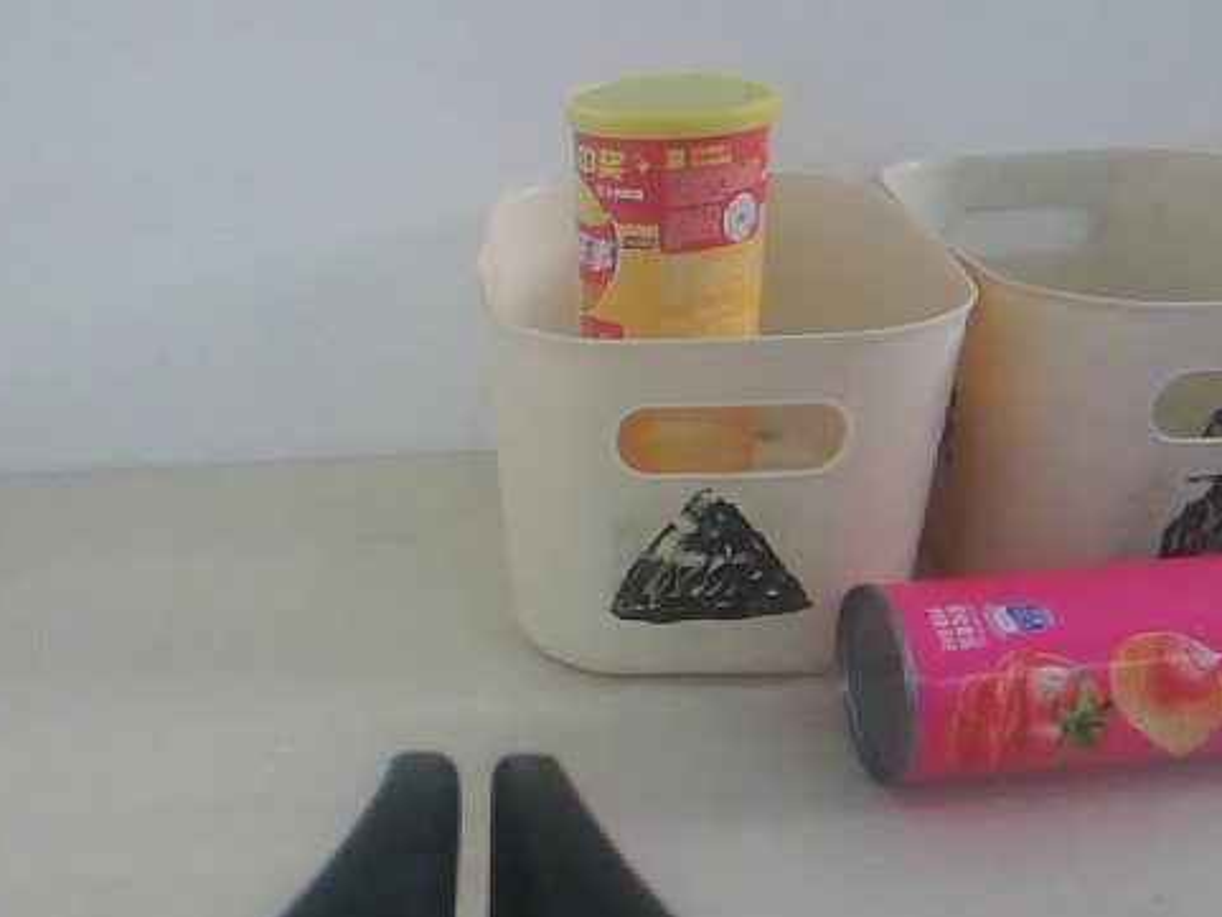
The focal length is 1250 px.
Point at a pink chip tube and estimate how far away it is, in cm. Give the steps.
Pixel: (1083, 671)
Opposite edges: (1070, 569), (1088, 769)
Size in the image = √((1088 - 1070)² + (769 - 569)²) = 201 px
True size ≈ 6.4 cm
Distance from the camera = focal length × true size / size in the image = 1250 × 6.4 / 201 = 39.8 cm
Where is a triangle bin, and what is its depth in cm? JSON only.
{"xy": [550, 547], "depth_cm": 46.9}
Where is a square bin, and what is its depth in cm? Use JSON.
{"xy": [1045, 410], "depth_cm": 45.5}
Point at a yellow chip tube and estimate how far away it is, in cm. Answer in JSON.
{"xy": [671, 204], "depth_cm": 40.3}
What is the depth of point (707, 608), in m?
0.468
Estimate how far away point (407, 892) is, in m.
0.087
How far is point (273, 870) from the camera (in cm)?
40.7
